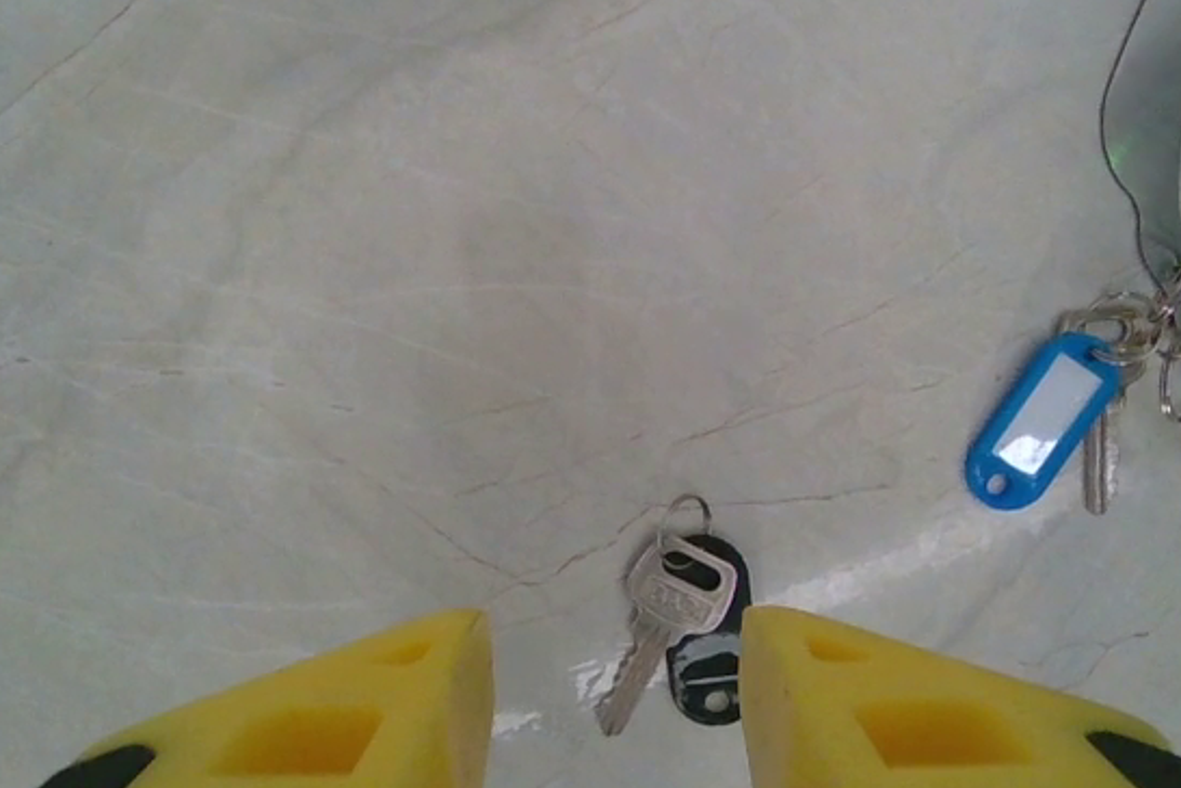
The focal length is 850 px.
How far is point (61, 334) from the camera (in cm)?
18.8
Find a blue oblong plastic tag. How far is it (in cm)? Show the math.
Position in the image: (1065, 386)
Edge pixels: (983, 499), (1099, 340)
Apparent size = √((1099 − 983)² + (499 − 340)²) = 197 px
Real size ≈ 4.9 cm
Depth = focal length × real size / apparent size = 850 × 4.9 / 197 = 21.1 cm
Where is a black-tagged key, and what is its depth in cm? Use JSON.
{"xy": [704, 661], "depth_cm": 20.8}
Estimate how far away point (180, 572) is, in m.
0.196
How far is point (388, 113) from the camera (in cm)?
19.1
